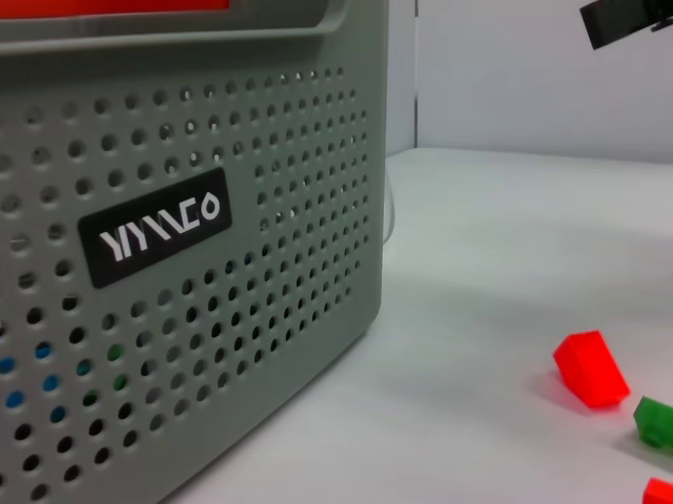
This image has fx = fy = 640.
Input: Which is the more distant of pixel 194,369 and pixel 505,420?
Output: Pixel 505,420 is further.
Input: Which is the more distant of pixel 361,201 and pixel 475,307?
Output: Pixel 475,307 is further.
Input: Which is the more distant of pixel 345,187 and pixel 28,456?
Output: Pixel 345,187 is further.
Input: At what distance from the camera does pixel 422,345 appear? I need it in centimetres.
Output: About 33.9 cm.
